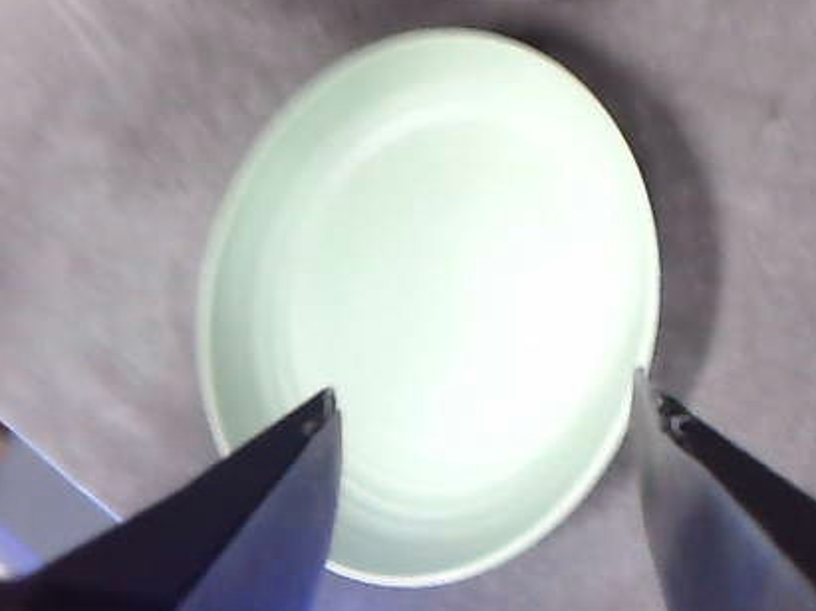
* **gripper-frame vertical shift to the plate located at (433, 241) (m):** down 0.054
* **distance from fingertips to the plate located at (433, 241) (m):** 0.218
